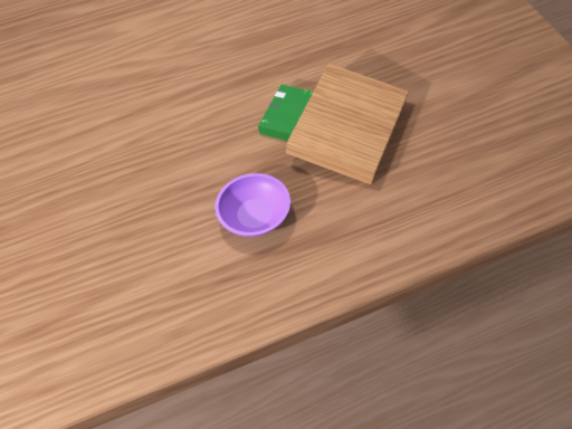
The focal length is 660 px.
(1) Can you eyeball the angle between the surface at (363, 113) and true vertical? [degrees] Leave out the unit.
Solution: 81
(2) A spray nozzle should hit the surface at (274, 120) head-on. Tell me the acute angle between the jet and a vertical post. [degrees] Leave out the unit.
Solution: 0
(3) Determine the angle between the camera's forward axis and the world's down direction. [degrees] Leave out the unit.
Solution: 35
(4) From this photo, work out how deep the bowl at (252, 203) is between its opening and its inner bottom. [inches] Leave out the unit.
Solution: 0.8
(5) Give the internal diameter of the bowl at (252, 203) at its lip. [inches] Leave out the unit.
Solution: 3.1
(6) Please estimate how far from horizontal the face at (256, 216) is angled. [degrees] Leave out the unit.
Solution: 0
